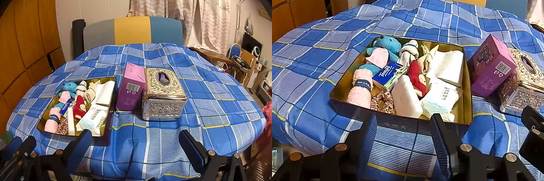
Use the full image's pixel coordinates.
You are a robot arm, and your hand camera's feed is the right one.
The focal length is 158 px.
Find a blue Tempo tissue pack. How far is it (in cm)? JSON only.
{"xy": [390, 75], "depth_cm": 36.1}
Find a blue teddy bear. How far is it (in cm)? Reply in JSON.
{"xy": [387, 47], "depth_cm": 43.2}
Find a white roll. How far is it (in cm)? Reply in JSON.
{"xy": [406, 97], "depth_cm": 29.0}
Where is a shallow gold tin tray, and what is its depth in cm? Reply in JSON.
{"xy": [467, 101], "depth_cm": 30.3}
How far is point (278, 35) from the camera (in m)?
0.71
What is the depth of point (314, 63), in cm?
45.7
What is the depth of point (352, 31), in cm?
62.4
